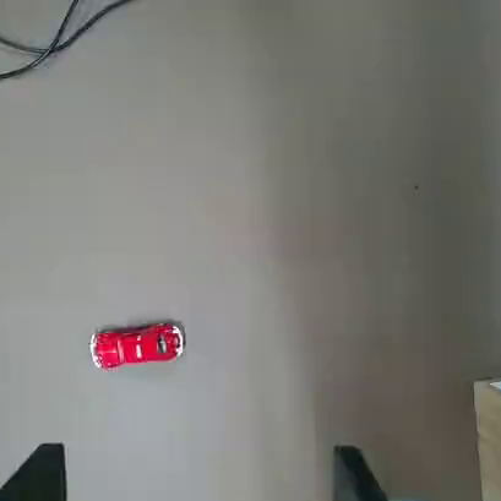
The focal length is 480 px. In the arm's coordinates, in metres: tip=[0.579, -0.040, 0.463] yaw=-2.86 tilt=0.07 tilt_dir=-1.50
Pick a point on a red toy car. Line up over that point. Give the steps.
Red toy car: at (156, 342)
Where the gripper would land: (222, 318)
Error right in the image ≈ -0.082 m
Error up in the image ≈ -0.027 m
Image right, in the arm's axes = (cos(yaw), sin(yaw)) = (cos(-2.86), sin(-2.86)) = (-0.961, -0.278)
Image up, in the arm's axes = (-sin(yaw), cos(yaw)) = (0.278, -0.961)
Move = error right × image right + error up × image up = -0.082 × (-0.961, -0.278) + (-0.027) × (0.278, -0.961) = (0.071, 0.049) m
Goal = tip + move = (0.579, -0.040) + (0.071, 0.049) = (0.650, 0.009) m
Length of the move = √(0.071² + 0.049²) = 0.086 m
Lined up already (within 0.02 m)? 0.086 ≥ 0.02, so no
